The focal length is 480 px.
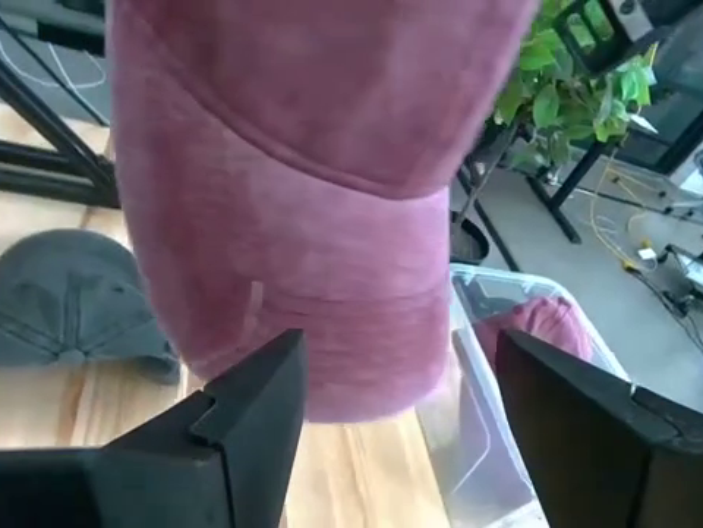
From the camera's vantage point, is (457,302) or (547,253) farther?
(547,253)

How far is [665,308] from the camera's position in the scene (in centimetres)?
286.2

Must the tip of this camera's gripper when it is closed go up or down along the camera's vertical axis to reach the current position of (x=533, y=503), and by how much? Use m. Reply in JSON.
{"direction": "down", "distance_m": 0.171}

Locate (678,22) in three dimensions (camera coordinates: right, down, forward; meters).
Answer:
(0.147, -0.108, 0.205)

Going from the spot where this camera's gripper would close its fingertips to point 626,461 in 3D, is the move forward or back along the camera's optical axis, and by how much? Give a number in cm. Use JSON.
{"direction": "back", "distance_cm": 4.8}

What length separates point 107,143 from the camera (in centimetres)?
69.2

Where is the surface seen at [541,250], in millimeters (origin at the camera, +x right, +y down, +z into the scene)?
(1140, -84, 2804)

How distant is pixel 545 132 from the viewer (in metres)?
0.543

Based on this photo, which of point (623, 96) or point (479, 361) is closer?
point (479, 361)

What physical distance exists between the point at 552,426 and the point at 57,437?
0.433 meters

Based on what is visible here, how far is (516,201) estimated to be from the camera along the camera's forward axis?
3.178 m

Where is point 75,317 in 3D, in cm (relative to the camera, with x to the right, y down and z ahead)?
(-21.6, 4.2, 37.4)

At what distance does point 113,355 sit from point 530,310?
360mm

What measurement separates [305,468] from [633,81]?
20.10 inches

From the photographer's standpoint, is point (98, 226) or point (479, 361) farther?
point (98, 226)

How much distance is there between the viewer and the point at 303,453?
458 mm

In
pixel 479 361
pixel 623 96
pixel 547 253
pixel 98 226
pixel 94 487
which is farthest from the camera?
pixel 547 253

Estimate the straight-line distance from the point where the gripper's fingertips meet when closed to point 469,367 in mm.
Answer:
348

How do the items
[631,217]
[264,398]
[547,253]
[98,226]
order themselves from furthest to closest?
[631,217] → [547,253] → [98,226] → [264,398]

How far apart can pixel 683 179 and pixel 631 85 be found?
19.693 ft

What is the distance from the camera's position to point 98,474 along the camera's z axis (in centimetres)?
3.5

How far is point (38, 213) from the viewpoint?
555mm

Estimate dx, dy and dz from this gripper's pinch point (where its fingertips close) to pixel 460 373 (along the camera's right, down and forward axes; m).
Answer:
(0.094, 0.088, 0.352)

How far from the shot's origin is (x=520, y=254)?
2.660 metres

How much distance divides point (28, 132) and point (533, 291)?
690mm

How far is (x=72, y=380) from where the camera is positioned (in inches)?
16.99

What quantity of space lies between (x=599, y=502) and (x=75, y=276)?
0.436 metres
